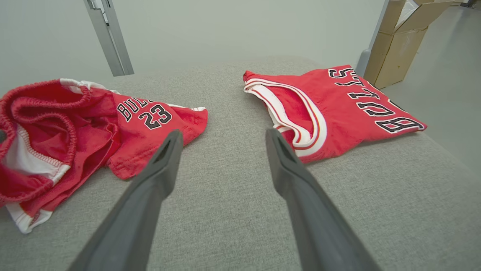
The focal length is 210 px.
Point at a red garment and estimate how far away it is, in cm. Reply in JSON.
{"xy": [79, 127], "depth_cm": 23.7}
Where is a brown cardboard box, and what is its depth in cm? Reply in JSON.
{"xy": [397, 41], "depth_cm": 90.8}
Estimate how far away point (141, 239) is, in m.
0.06
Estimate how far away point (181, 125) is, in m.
0.26
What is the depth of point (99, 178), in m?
0.23
